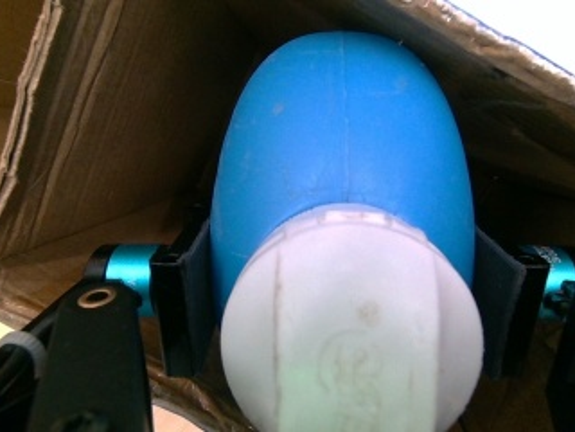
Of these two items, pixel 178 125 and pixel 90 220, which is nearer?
pixel 90 220

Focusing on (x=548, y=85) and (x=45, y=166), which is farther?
(x=45, y=166)

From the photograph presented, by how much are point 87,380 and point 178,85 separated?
0.12 meters

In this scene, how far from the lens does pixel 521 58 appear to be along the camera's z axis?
2.51 inches

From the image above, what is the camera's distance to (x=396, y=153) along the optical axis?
72mm

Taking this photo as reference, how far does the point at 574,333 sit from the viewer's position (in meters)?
0.07

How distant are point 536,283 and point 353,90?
0.166 feet

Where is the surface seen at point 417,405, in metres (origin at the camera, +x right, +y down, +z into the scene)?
(0.018, 0.026, 0.052)

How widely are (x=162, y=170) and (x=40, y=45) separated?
100 mm

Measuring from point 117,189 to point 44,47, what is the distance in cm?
7.1

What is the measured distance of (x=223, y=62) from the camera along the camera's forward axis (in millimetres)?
180

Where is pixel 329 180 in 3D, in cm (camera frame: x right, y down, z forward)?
(0.8, -0.6, 7.0)

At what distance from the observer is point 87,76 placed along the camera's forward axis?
0.10 meters

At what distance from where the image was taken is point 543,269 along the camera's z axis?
0.07 metres

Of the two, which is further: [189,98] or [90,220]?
[189,98]

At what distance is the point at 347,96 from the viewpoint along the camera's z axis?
0.248 feet

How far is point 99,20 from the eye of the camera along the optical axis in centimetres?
9.0

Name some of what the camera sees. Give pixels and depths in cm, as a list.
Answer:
- white cap (353, 323): 5.3 cm
